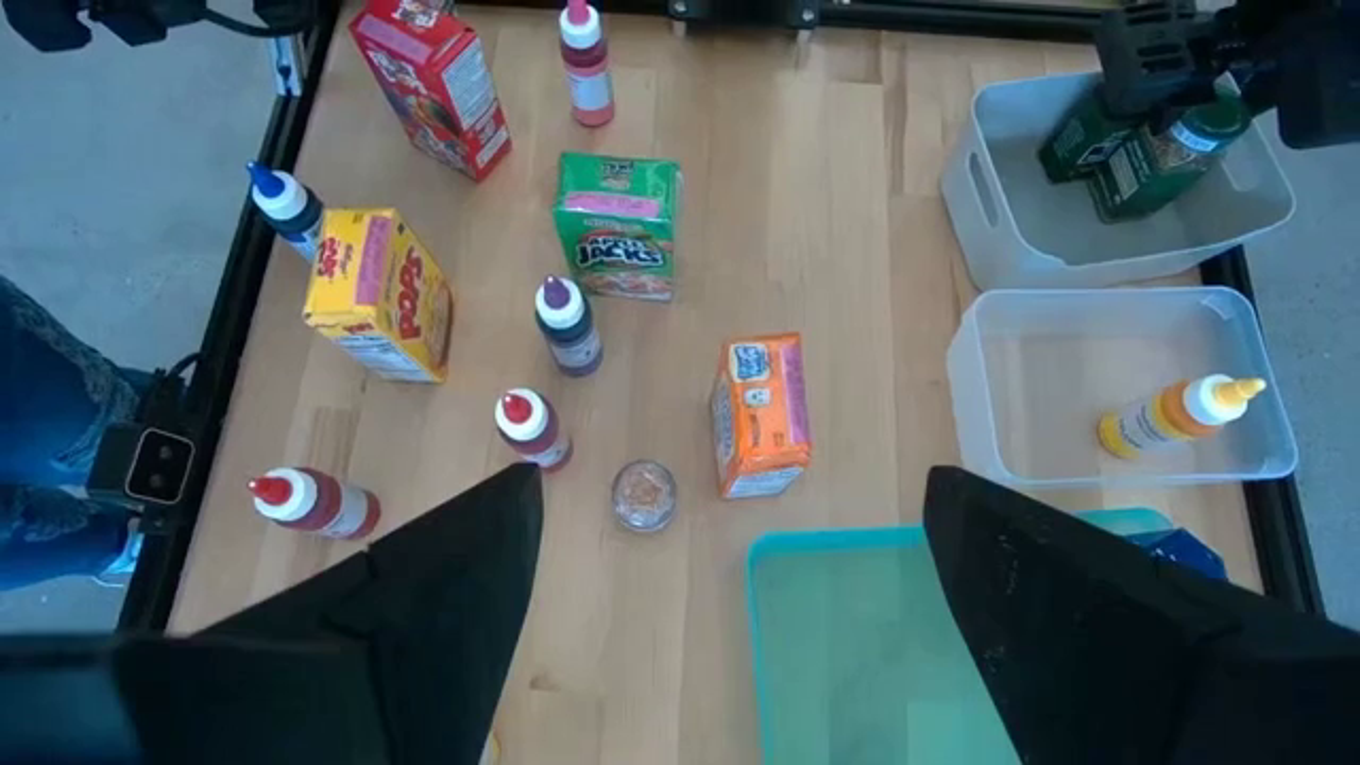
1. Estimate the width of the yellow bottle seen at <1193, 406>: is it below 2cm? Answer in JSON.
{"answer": false}
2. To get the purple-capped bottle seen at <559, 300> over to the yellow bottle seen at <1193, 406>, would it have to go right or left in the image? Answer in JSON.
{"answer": "right"}
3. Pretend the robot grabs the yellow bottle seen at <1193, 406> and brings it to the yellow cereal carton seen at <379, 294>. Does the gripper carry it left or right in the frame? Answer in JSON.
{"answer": "left"}
